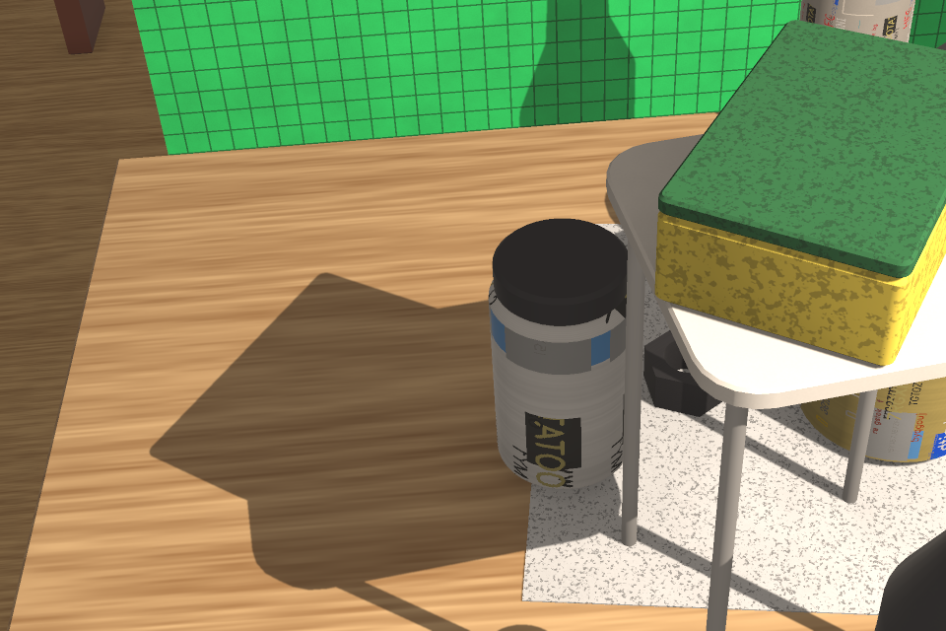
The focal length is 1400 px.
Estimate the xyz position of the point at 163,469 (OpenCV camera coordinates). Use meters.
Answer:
(-0.147, 0.073, 0.663)

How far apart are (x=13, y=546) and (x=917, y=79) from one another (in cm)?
161.0

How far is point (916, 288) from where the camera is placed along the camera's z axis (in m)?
0.398

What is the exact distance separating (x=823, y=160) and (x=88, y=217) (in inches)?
82.51

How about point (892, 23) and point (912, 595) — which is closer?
point (912, 595)

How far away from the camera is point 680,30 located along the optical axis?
1.033 meters

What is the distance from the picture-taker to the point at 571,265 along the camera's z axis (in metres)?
0.579

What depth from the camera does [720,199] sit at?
1.315 ft

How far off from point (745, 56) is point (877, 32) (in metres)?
0.306

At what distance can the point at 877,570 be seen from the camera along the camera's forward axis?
0.595 meters

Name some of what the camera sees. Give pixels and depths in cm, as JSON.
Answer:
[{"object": "jar", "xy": [560, 351], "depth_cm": 57.6}]

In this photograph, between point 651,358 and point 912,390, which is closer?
point 912,390

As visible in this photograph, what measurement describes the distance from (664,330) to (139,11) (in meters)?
0.491

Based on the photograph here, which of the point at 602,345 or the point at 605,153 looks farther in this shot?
the point at 605,153

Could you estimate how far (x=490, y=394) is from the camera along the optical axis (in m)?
0.690

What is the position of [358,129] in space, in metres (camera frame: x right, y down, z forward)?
(-0.088, -0.142, 1.073)

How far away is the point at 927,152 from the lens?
0.413 m

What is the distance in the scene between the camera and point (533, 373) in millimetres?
588
